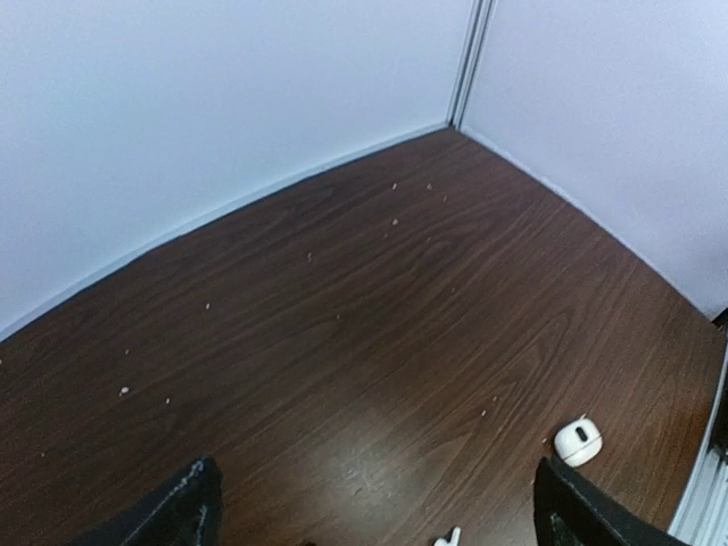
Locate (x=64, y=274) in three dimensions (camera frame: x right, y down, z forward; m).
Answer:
(-0.415, -0.013, 0.398)

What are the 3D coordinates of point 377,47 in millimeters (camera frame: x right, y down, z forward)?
(5, -388, 545)

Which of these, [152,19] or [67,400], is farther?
[67,400]

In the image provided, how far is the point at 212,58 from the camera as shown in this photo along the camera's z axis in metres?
0.380

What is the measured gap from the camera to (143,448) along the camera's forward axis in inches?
12.06

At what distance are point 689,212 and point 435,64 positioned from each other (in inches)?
21.73

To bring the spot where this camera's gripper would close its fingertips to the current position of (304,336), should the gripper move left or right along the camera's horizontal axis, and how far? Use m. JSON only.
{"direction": "left", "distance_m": 0.077}

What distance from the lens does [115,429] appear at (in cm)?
31.2

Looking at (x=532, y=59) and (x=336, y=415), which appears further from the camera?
(x=532, y=59)

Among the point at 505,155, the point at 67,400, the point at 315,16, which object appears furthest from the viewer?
the point at 505,155

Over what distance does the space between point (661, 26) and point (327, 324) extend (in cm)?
68.5

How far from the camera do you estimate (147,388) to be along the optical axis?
0.346 metres

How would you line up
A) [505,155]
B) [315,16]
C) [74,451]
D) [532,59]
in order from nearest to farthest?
[74,451]
[315,16]
[532,59]
[505,155]

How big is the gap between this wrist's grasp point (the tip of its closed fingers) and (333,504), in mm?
257

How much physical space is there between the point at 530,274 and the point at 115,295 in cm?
56.1

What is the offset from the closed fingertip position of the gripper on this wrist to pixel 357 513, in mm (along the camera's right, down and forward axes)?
(-16, 151, 207)

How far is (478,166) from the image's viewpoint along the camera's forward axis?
676 mm

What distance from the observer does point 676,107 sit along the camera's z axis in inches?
17.57

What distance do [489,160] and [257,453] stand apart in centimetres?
64.1

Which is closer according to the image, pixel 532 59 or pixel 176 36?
pixel 176 36

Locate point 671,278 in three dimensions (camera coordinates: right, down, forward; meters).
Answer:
(0.569, -0.012, 0.581)

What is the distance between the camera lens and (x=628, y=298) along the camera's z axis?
1.652ft

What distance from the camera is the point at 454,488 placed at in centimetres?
32.2

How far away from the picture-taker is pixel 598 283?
516mm

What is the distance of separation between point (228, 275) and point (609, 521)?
0.461m

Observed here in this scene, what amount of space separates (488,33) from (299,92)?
1.410 feet

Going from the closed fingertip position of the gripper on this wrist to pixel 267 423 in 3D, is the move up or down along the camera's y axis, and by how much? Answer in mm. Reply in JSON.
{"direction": "down", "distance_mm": 82}
